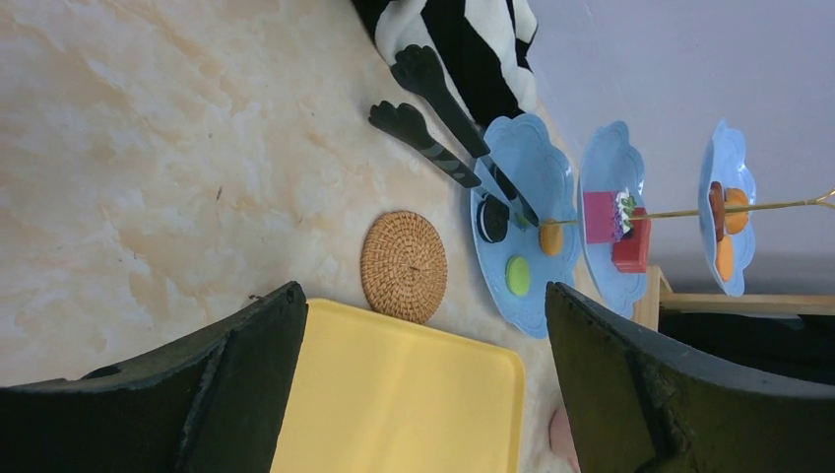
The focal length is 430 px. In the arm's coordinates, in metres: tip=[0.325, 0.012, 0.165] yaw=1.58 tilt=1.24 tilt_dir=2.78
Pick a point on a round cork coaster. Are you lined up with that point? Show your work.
Round cork coaster: at (404, 256)
Going straight down, the gripper lands at: (235, 304)
Gap right in the image ≈ 0.135 m
Gap up in the image ≈ 0.045 m
Image right, in the arm's axes = (cos(yaw), sin(yaw)) = (cos(1.58), sin(1.58)) = (-0.009, 1.000)
Image up, in the arm's axes = (-sin(yaw), cos(yaw)) = (-1.000, -0.009)
Move = gap right * image right + gap up * image up = 0.135 * (-0.009, 1.000) + 0.045 * (-1.000, -0.009) = (-0.046, 0.135) m
Target = tip + move = (0.325, 0.012) + (-0.046, 0.135) = (0.279, 0.147) m
Distance to move = sqrt((-0.046)^2 + 0.135^2) = 0.143 m
Lined up (within 0.02 m)? 0.143 >= 0.02, so no
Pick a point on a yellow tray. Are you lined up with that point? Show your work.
Yellow tray: at (407, 401)
Going straight down, the gripper lands at: (235, 304)
Gap right in the image ≈ 0.145 m
Gap up in the image ≈ -0.070 m
Image right, in the arm's axes = (cos(yaw), sin(yaw)) = (cos(1.58), sin(1.58)) = (-0.009, 1.000)
Image up, in the arm's axes = (-sin(yaw), cos(yaw)) = (-1.000, -0.009)
Move = gap right * image right + gap up * image up = 0.145 * (-0.009, 1.000) + (-0.070) * (-1.000, -0.009) = (0.069, 0.146) m
Target = tip + move = (0.325, 0.012) + (0.069, 0.146) = (0.394, 0.158) m
Distance to move = sqrt(0.069^2 + 0.146^2) = 0.161 m
Lined up (within 0.02 m)? 0.161 >= 0.02, so no
